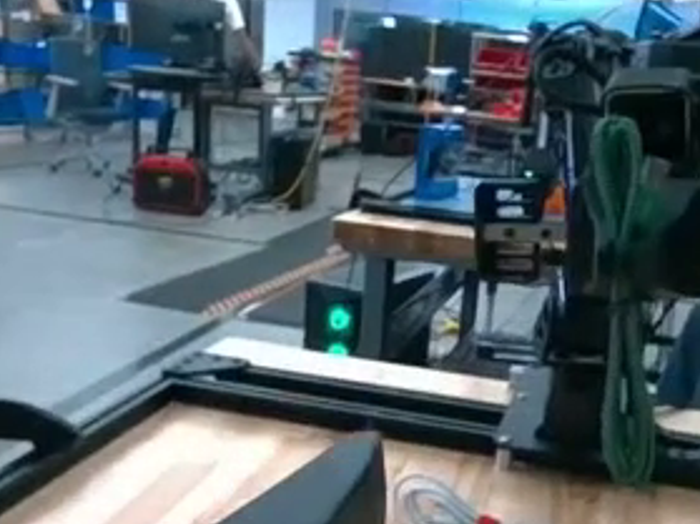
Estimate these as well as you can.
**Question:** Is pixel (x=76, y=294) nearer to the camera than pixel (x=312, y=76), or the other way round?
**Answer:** pixel (x=76, y=294)

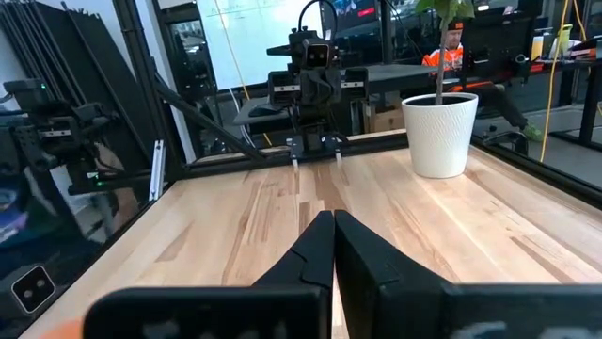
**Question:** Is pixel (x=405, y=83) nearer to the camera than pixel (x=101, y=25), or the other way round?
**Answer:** pixel (x=405, y=83)

